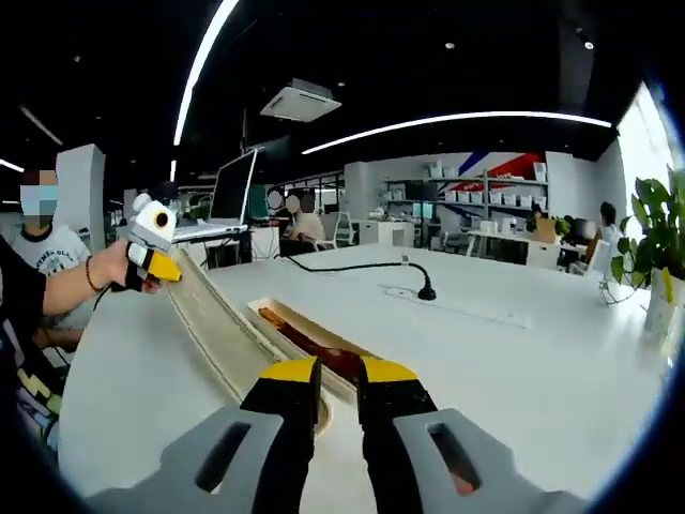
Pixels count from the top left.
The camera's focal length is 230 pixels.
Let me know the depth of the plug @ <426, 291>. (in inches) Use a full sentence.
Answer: In camera coordinates, the plug @ <426, 291> has a depth of 15.8 in.
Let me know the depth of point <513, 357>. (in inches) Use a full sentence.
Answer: In camera coordinates, point <513, 357> has a depth of 7.8 in.
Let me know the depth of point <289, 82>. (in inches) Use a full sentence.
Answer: In camera coordinates, point <289, 82> has a depth of 87.7 in.
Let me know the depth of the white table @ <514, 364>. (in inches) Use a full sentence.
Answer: In camera coordinates, the white table @ <514, 364> has a depth of 7.3 in.
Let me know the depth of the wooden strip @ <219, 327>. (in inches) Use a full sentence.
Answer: In camera coordinates, the wooden strip @ <219, 327> has a depth of 6.3 in.
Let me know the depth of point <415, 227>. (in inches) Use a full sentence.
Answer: In camera coordinates, point <415, 227> has a depth of 158.6 in.
